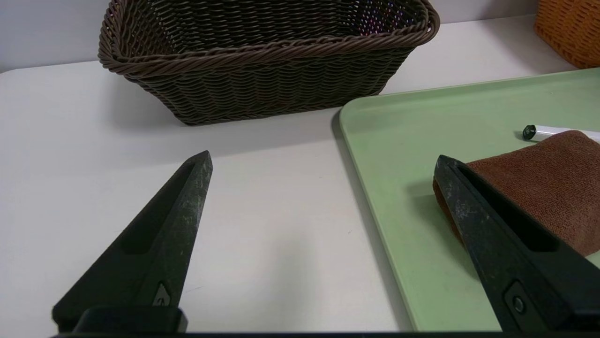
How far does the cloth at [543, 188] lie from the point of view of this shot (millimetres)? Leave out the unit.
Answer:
202
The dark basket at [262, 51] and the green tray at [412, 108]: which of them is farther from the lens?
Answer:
green tray
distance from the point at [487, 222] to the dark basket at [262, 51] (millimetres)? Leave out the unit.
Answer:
206
